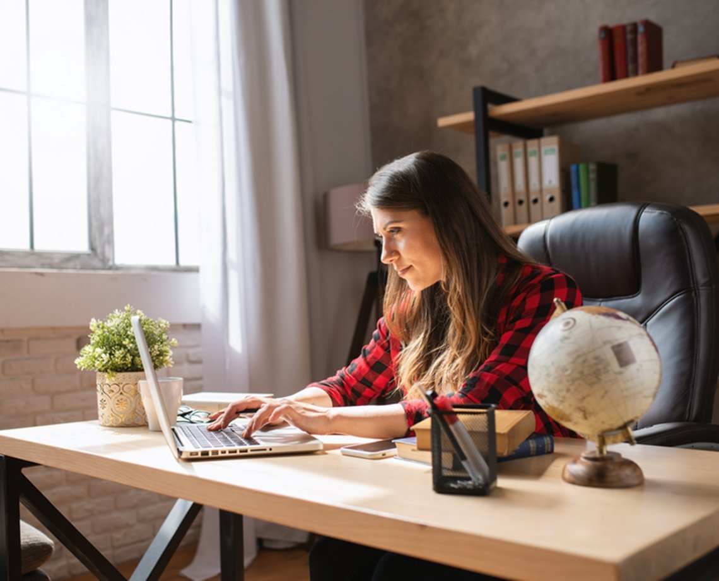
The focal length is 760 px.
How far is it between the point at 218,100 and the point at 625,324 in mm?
2309

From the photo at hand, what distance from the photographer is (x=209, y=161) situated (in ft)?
9.31

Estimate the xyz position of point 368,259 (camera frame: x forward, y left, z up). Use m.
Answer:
(3.50, -0.04, 0.14)

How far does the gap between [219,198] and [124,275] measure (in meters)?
0.46

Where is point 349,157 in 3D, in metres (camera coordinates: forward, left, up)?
(3.43, 0.05, 0.60)

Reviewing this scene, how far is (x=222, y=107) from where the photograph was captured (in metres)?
2.89

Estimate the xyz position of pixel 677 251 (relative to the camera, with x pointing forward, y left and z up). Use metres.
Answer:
(1.61, -0.68, 0.08)

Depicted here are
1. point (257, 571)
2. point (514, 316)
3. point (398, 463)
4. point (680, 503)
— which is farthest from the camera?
point (257, 571)

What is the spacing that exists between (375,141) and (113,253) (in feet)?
4.60

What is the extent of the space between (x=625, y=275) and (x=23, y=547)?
138 cm

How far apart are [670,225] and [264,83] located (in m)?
1.84

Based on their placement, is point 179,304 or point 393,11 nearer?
point 179,304

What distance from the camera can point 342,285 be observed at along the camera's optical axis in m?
3.36

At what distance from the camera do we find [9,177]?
2.53 meters

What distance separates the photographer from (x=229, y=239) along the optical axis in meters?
2.85

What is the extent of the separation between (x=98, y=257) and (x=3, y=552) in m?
1.53

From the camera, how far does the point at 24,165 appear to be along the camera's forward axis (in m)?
2.57

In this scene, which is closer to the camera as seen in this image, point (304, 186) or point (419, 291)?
point (419, 291)

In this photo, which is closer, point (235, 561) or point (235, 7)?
point (235, 561)

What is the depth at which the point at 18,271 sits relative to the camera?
7.85 ft

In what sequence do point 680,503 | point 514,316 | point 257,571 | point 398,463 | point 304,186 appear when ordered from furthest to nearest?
point 304,186 > point 257,571 > point 514,316 > point 398,463 > point 680,503

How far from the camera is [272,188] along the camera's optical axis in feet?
9.77

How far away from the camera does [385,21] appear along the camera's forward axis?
3551 mm
